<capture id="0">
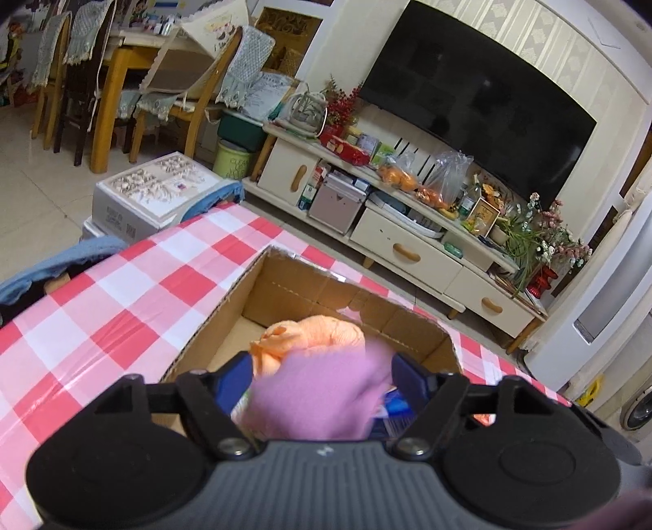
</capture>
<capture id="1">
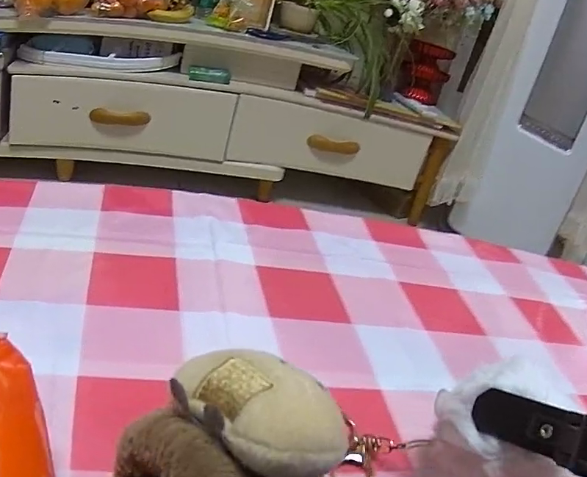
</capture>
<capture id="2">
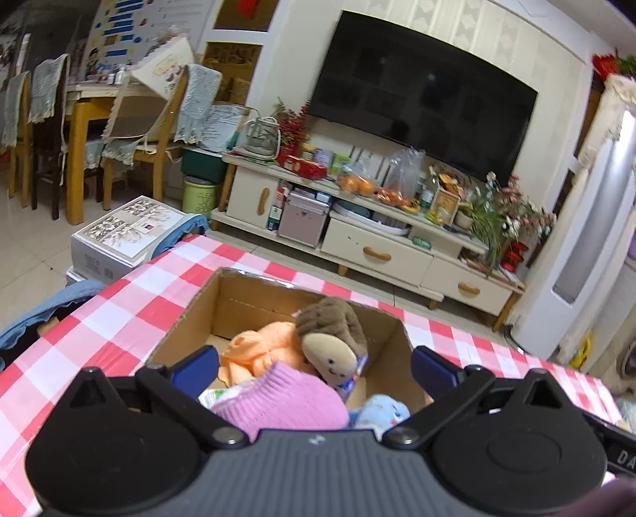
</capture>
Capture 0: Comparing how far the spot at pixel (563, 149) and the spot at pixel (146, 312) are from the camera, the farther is the spot at pixel (563, 149).
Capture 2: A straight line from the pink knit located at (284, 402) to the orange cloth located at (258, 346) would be 10.5 centimeters long.
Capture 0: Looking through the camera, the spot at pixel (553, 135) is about 101.6 centimeters away.
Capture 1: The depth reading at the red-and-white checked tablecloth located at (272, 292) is 31.9 centimeters.
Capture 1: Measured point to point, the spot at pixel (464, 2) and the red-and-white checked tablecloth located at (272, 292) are 124.8 centimeters apart.
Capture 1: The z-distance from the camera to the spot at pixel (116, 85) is 110.9 centimeters.
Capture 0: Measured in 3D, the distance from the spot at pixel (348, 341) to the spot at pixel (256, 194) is 123.5 centimeters.
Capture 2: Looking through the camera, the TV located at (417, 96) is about 117.3 centimeters away.
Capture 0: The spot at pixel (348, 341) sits 25.4 centimeters from the camera.
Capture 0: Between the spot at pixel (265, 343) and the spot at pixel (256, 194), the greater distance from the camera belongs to the spot at pixel (256, 194).
